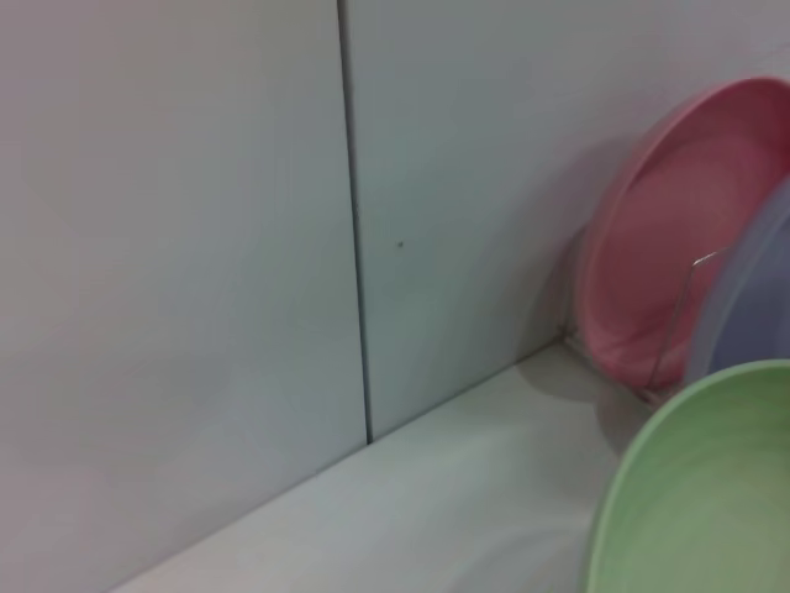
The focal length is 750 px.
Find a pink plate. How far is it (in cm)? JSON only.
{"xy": [667, 260], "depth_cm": 48.9}
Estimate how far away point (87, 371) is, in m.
0.332
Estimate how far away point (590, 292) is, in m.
0.445
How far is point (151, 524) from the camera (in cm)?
39.9
